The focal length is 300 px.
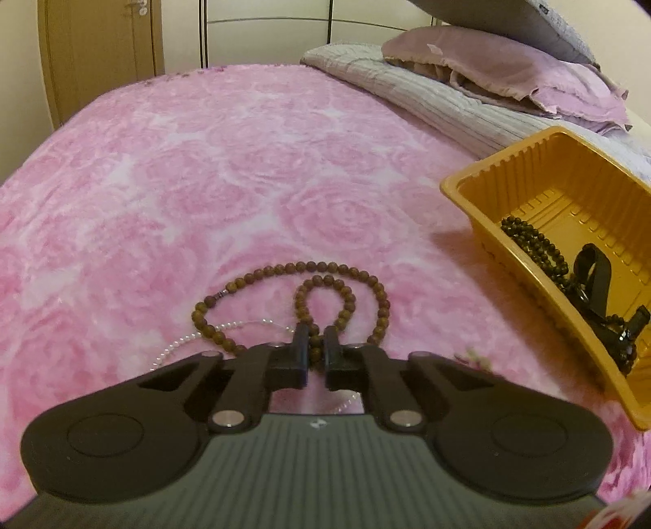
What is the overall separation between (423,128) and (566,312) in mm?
479

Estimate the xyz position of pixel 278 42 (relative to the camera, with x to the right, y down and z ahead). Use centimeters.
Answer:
(-27.3, -149.3, 170.7)

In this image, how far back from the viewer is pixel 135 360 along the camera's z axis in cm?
14.6

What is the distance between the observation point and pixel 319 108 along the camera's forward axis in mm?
573

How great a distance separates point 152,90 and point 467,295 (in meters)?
0.964

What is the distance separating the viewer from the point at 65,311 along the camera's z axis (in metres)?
0.161

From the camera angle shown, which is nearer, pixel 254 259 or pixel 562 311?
pixel 562 311

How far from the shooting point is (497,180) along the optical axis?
0.254 m

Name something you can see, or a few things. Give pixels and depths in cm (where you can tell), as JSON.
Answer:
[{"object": "pink rose-patterned blanket", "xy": [228, 163], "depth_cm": 36.1}, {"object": "brown bead necklace", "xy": [346, 270]}, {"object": "thin white bead string", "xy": [191, 337]}]

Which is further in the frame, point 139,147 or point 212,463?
point 139,147

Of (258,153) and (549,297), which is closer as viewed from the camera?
(549,297)

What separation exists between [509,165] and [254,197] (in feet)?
0.866

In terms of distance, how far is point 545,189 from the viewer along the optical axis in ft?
0.894

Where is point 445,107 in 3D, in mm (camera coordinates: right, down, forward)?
(227, -266, 457)

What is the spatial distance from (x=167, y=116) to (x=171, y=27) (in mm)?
1598

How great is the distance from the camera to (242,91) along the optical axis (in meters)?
0.669

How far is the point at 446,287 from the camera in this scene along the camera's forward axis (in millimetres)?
216

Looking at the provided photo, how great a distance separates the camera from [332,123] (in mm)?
503
